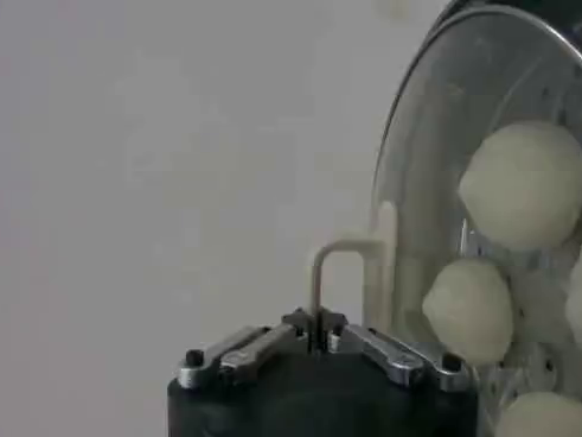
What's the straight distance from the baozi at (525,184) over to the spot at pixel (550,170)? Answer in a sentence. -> Between the baozi at (525,184) and the spot at pixel (550,170), the distance is 1.3cm.
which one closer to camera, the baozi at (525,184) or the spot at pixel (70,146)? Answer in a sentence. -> Of the baozi at (525,184) and the spot at pixel (70,146), the shallower in depth is the baozi at (525,184).
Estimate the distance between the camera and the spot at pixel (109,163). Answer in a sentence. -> From the viewpoint of this photo, the spot at pixel (109,163) is 53.2cm away.
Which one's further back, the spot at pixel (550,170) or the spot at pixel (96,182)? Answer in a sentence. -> Ranking the spot at pixel (550,170) and the spot at pixel (96,182) by depth, the farther comes out as the spot at pixel (96,182).
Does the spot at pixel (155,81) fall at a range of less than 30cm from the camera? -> No
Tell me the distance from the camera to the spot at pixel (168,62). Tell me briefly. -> The depth of the spot at pixel (168,62) is 54.0cm.
